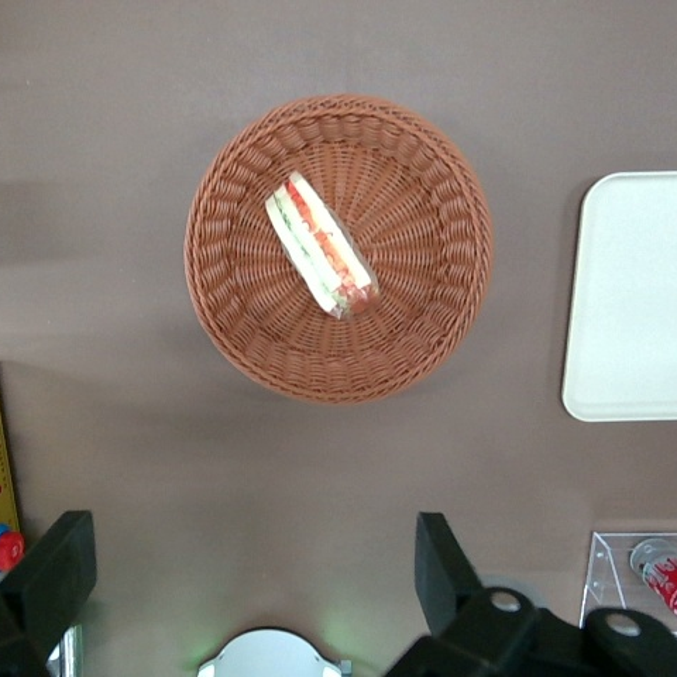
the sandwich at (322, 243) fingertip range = 34.9 centimeters.
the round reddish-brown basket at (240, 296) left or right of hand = Left.
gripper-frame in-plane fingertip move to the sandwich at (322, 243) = Right: 3.4 centimeters, up: 8.8 centimeters.
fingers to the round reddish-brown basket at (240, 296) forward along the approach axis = 42.7 centimeters.
